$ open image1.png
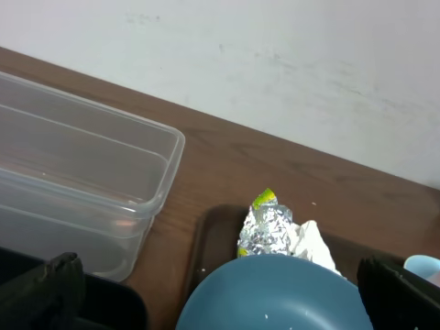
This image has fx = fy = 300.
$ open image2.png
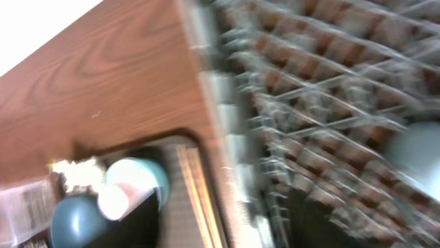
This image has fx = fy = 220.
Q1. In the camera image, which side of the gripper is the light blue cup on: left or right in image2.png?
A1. left

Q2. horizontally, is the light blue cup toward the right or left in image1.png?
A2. right

